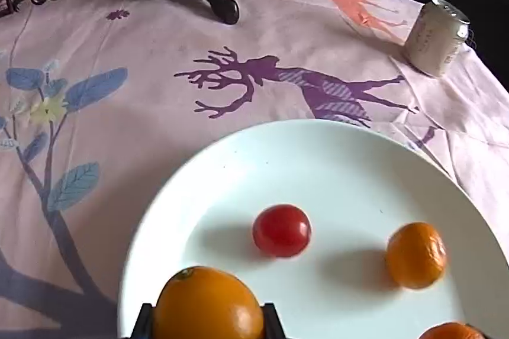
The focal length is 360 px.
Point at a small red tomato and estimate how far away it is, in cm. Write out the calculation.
Position in the image: (283, 227)
Edge pixels: (253, 230), (310, 230)
Apparent size = 310 - 253 = 57 px
Real size ~ 3.2 cm
Depth = focal length * real size / apparent size = 360 * 3.2 / 57 = 20.2 cm
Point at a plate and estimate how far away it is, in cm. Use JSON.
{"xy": [358, 184], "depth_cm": 23.8}
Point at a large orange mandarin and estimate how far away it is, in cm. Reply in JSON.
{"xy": [207, 318], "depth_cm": 9.9}
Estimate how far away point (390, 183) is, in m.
0.236
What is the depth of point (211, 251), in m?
0.203
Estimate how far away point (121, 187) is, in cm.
22.9
